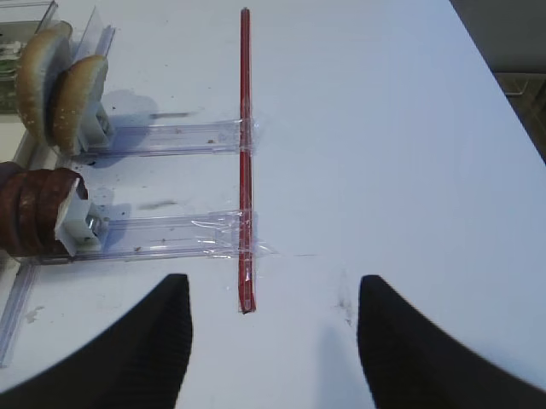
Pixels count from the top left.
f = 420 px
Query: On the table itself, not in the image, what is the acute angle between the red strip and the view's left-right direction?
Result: 88°
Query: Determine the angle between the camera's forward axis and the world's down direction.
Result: 35°
